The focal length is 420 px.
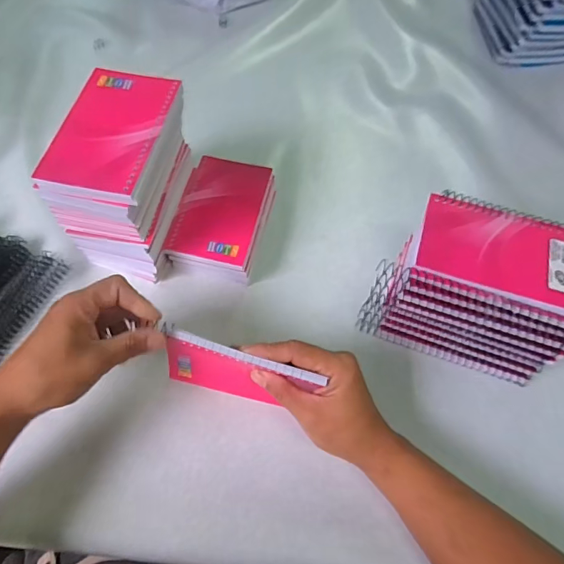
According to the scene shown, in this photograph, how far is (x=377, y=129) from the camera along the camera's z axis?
0.568 m

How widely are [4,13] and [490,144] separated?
72.7cm

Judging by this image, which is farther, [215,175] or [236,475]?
[215,175]

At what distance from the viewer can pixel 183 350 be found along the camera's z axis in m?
0.354

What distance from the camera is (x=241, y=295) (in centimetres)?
42.1

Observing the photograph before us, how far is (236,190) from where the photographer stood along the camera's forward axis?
44.1 centimetres

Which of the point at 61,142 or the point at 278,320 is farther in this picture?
the point at 278,320

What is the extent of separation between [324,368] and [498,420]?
18.4 centimetres

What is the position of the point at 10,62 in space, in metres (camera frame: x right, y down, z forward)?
(-0.393, -0.317, 0.562)

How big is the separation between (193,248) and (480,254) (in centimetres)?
24.6

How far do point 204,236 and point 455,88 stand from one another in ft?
1.380

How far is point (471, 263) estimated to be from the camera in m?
0.361

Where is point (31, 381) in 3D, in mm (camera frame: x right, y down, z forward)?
(-164, 65, 249)

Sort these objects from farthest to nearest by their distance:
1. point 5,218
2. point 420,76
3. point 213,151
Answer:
point 420,76 → point 213,151 → point 5,218

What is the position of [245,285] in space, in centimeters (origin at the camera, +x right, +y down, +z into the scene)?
(-4.0, 0.4, 42.6)

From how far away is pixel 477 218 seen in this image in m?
0.384

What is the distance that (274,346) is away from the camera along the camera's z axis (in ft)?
1.043

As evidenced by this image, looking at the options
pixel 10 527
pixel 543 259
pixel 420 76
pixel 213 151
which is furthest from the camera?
pixel 420 76

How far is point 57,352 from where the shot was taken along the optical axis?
0.853 feet

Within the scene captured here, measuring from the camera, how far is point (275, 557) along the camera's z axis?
1.059 ft

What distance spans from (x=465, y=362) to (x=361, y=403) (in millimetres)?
141

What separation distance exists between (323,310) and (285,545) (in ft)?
0.684
